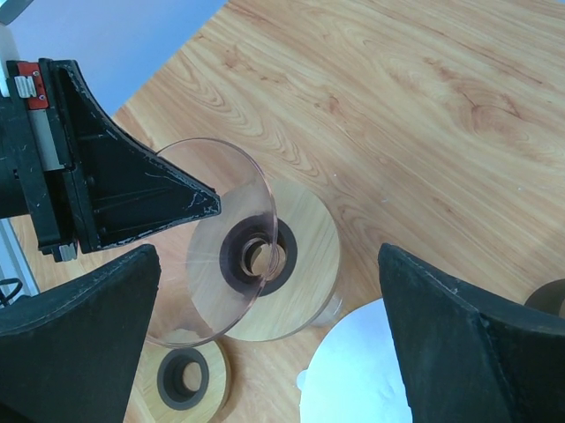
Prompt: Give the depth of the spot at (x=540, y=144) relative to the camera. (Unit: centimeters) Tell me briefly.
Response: Relative to the camera, the spot at (x=540, y=144) sits at a depth of 37.7 cm.

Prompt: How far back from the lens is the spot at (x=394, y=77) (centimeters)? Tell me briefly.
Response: The depth of the spot at (x=394, y=77) is 45.6 cm.

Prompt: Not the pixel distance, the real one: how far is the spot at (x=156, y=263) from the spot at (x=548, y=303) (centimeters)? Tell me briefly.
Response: distance from the spot at (x=156, y=263) to the spot at (x=548, y=303) is roughly 29.2 cm

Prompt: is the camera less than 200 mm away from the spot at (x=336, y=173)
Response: no

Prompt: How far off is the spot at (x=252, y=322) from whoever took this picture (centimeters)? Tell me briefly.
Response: The spot at (x=252, y=322) sits 25.8 cm from the camera.

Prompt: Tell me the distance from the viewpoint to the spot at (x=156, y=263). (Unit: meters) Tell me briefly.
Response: The spot at (x=156, y=263) lies at roughly 0.145 m from the camera.

